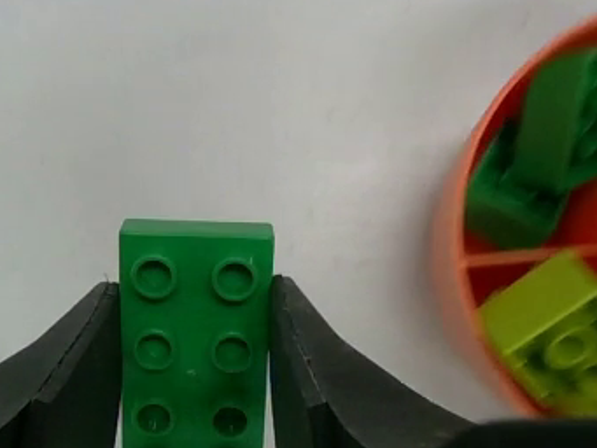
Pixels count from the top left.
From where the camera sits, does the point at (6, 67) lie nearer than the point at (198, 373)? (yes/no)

no

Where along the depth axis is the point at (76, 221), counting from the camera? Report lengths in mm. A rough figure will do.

314 mm

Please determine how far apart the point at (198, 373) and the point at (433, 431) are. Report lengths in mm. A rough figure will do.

78 mm

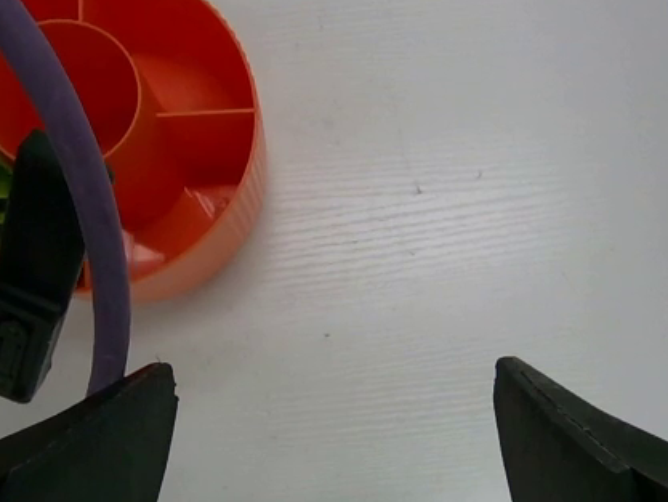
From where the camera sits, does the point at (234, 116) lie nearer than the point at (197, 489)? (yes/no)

yes

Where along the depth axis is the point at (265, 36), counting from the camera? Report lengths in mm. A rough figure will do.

384 mm

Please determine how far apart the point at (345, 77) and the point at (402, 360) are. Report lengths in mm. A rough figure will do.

169 mm

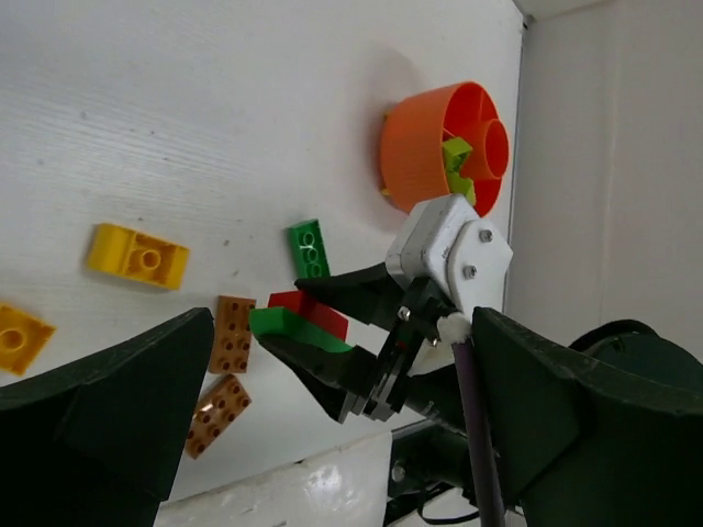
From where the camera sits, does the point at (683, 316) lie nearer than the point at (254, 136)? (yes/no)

no

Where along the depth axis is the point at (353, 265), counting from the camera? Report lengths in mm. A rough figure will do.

471 mm

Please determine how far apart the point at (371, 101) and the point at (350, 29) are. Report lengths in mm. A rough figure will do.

76 mm

